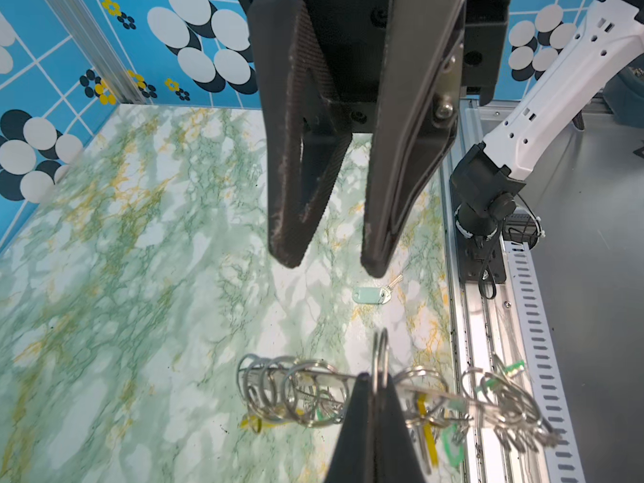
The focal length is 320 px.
[INFO] the spot at (227, 119) distance from the spot at (412, 86) (cm): 69.8
[INFO] depth to the spot at (412, 86) (cm): 8.2
[INFO] distance camera to the spot at (278, 332) (cm): 47.5
[INFO] depth at the spot at (274, 207) (cm): 9.2
[INFO] farther from viewpoint the spot at (375, 417) vs the spot at (496, 345): spot at (496, 345)
[INFO] the spot at (227, 119) camera distance (cm): 70.9
[INFO] estimated depth of the spot at (394, 1) (cm): 8.6
